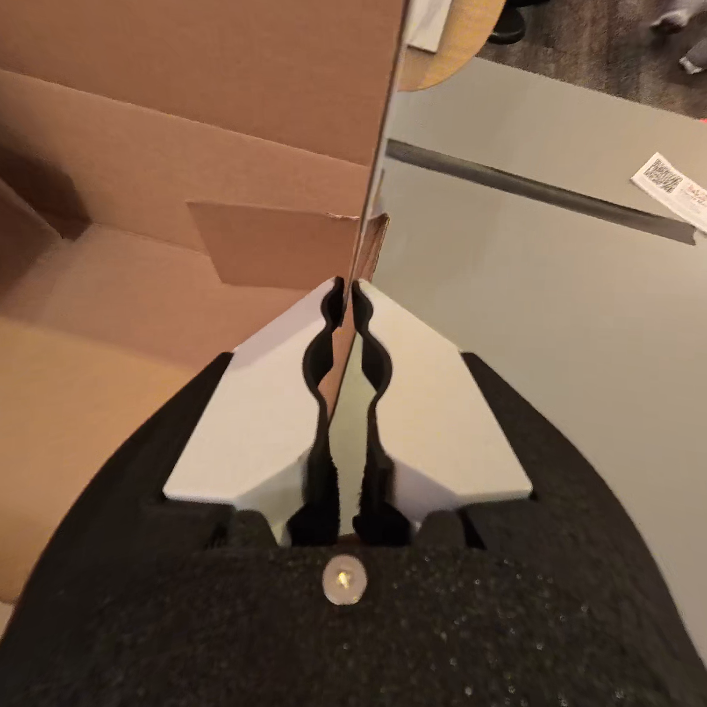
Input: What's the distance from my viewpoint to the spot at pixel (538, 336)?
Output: approx. 29.2 centimeters
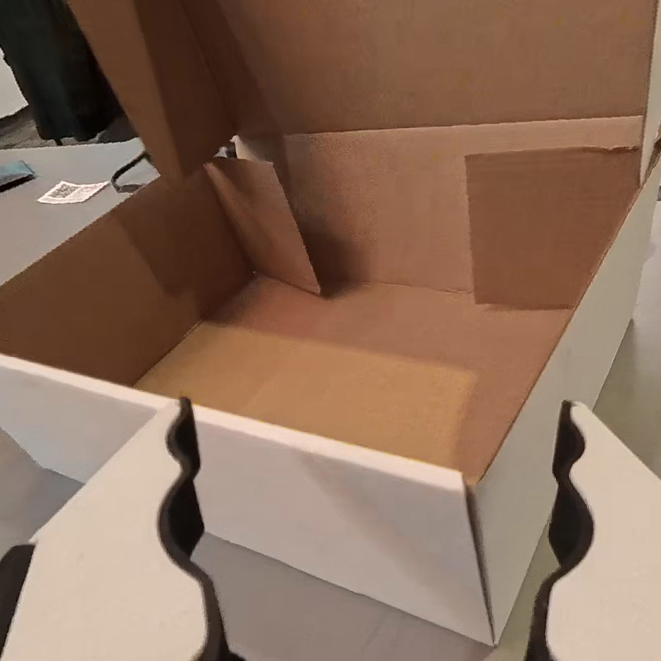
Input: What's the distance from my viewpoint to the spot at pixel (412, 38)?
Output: approx. 36.2 centimeters
